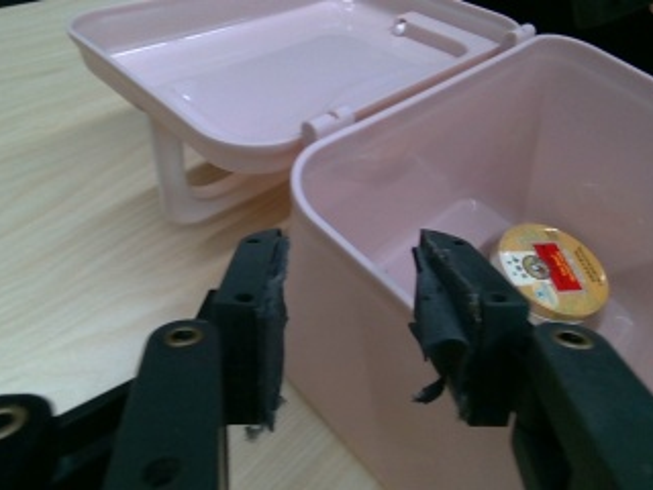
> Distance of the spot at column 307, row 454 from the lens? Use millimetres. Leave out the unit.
208
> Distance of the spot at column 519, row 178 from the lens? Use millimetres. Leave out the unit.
306
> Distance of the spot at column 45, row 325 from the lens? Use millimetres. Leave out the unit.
221
